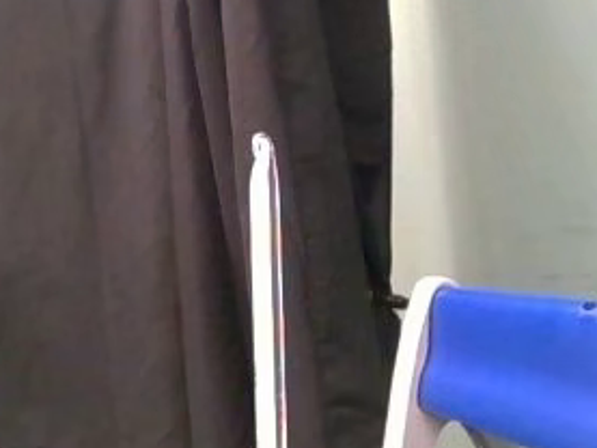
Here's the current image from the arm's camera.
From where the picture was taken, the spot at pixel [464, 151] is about 1200 millimetres away.
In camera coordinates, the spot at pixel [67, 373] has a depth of 1128 millimetres.
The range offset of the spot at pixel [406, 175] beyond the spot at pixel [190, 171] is 376 millimetres.
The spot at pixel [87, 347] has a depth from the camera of 1130 millimetres.
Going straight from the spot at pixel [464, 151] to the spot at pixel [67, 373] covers 621 millimetres.
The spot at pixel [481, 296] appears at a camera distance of 464 millimetres.
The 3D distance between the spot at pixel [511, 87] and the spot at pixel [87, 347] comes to 645 millimetres.
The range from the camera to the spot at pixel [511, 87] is 1074 millimetres.
